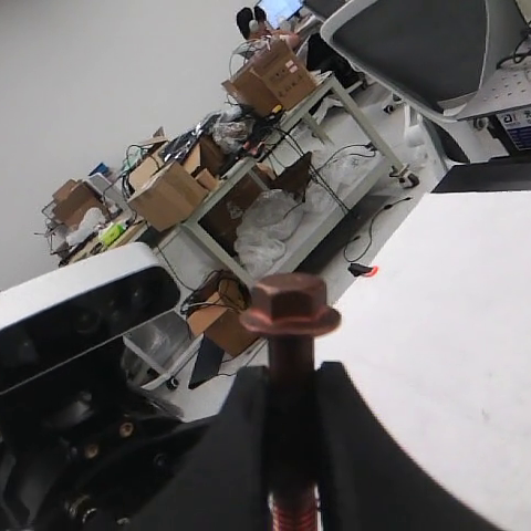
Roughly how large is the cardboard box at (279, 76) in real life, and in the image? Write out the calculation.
Actual size ~ 27.7 cm
Edge pixels: (248, 104), (299, 59)
Apparent size = sqrt((299 - 248)**2 + (104 - 59)**2) = 68 px
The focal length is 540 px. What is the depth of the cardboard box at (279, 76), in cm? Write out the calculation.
Distance from the camera = focal length * actual size / apparent size = 540 * 27.7 / 68 = 220.0 cm
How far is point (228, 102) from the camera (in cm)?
240.6
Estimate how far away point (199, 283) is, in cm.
242.1
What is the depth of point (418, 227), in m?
0.783
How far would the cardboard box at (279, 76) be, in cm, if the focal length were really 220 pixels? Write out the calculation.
Distance from the camera = focal length * actual size / apparent size = 220 * 27.7 / 68 = 89.6 cm
